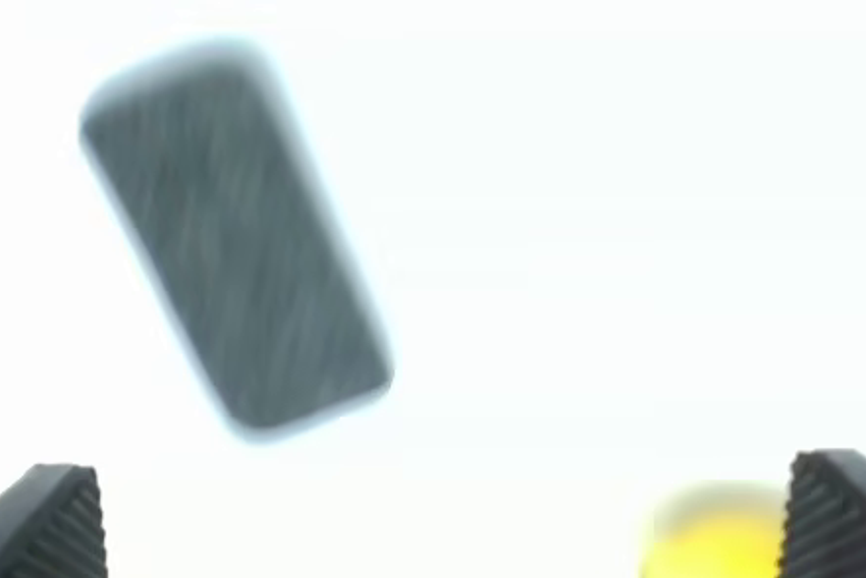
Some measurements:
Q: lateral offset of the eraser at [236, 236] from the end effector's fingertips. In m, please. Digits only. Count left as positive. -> 0.048
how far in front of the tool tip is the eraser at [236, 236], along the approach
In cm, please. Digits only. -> 17.9
